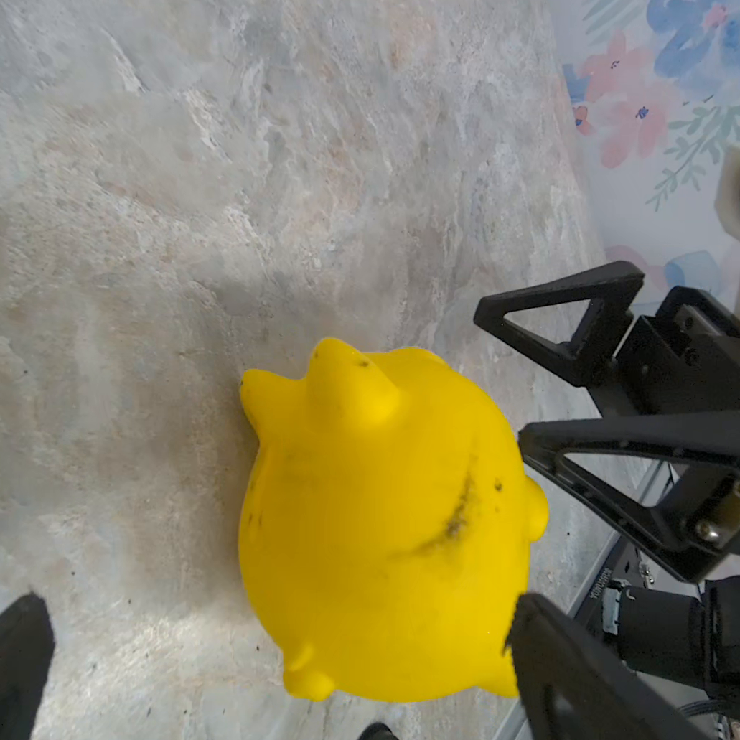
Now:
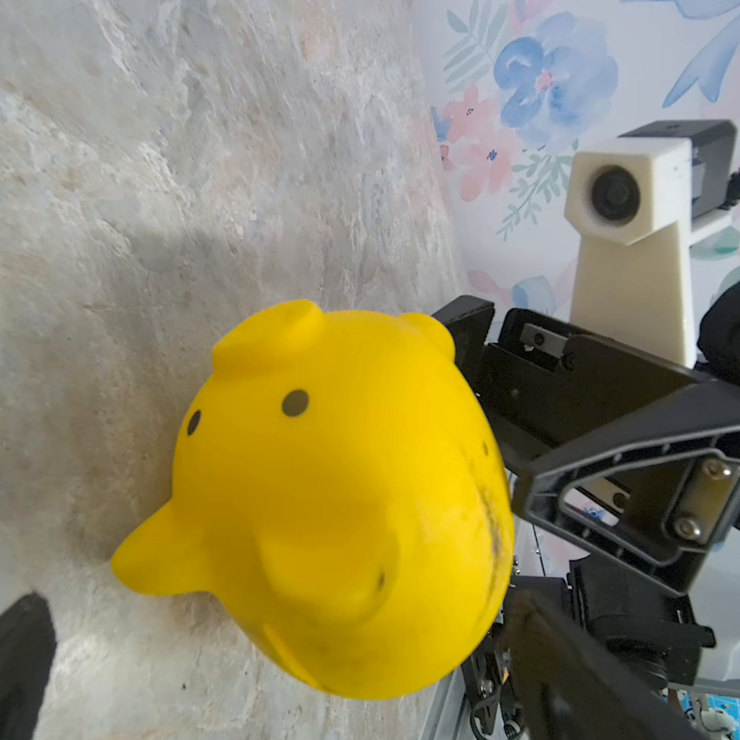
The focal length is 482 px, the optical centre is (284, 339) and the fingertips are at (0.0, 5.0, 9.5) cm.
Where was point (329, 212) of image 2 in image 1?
[417, 223]
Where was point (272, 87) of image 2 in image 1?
[356, 112]
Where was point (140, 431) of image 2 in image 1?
[223, 448]
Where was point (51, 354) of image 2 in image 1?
[154, 394]
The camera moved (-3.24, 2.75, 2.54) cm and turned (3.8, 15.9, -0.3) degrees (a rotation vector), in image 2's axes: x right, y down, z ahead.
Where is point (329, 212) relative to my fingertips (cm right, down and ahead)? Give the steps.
In image 1: (417, 223)
Lens distortion: small
With the camera's turn undone = (417, 223) rotated by (-3.8, -15.9, 0.3) degrees = (280, 260)
Disparity in x = 280 - 329 = -49 px
Pixels from centre = 280 - 284 = -4 px
Depth = (focal length * move right - pixels from centre * move ahead) / disparity = (482 * (-3.24) - (-4) * 2.54) / (-49) = (-1561.68 - (-10.16)) / (-49) = -1551.52 / (-49) = 31.7 cm
Right of the camera ~ 3.0 cm
Down from the camera ~ -7.8 cm
Offset = (right, down, depth) - fingertips = (3.0, -7.8, 31.7) - (0.0, 5.0, 9.5) = (3.0, -12.8, 22.2) cm
Would closing now pinch that exact spot? no
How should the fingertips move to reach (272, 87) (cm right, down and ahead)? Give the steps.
In image 1: (356, 112)
Lens distortion: small
With the camera's turn undone = (356, 112) rotated by (-3.8, -15.9, 0.3) degrees = (222, 151)
Disparity in y = 151 - 87 = 64 px
Pixels from centre = 151 - 339 = -188 px
Depth = (focal length * move down - pixels from centre * move ahead) / disparity = (482 * 2.75 - (-188) * 2.54) / 64 = (1325.5 - (-477.52)) / 64 = 1803.02 / 64 = 28.2 cm
Right of the camera ~ -0.7 cm
Down from the camera ~ -13.9 cm
Offset = (right, down, depth) - fingertips = (-0.7, -13.9, 28.2) - (0.0, 5.0, 9.5) = (-0.7, -18.9, 18.7) cm
Would closing now pinch that exact spot? no
